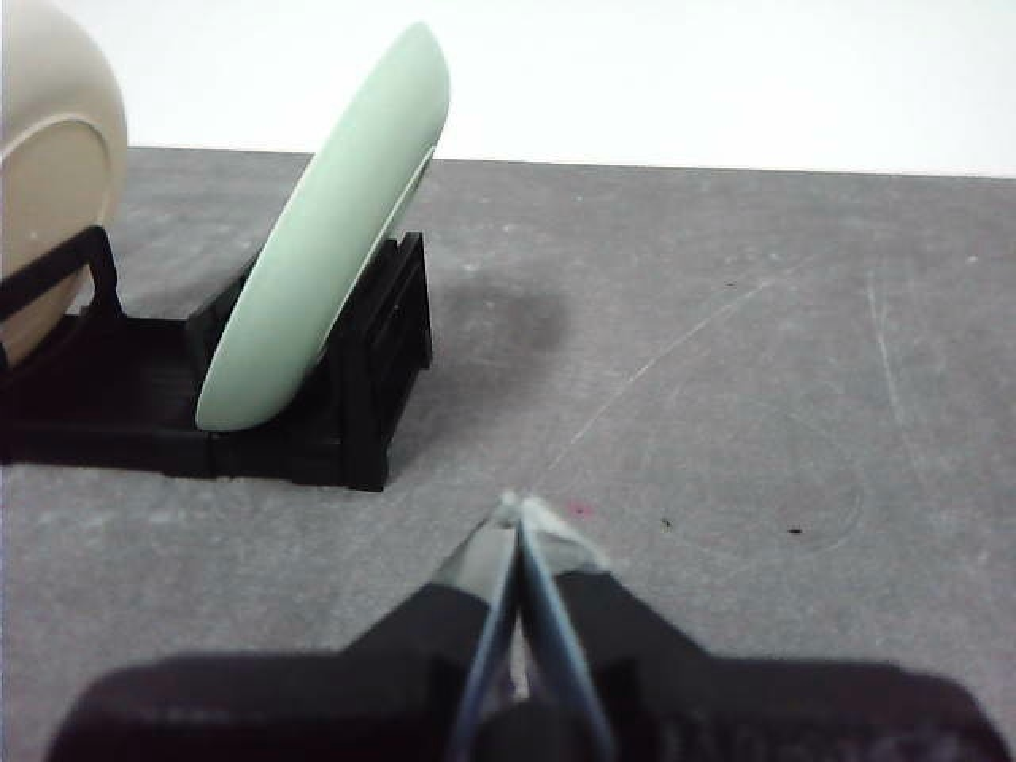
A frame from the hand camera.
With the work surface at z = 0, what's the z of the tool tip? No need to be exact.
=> 123 mm
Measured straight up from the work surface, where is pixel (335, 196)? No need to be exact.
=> 139 mm
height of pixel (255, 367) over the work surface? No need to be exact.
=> 84 mm
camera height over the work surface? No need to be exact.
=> 217 mm
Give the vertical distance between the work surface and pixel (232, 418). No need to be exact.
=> 53 mm
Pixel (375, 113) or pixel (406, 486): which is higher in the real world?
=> pixel (375, 113)
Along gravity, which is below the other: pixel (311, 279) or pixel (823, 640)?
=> pixel (823, 640)
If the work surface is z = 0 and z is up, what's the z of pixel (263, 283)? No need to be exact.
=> 116 mm
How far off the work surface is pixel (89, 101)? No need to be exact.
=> 145 mm
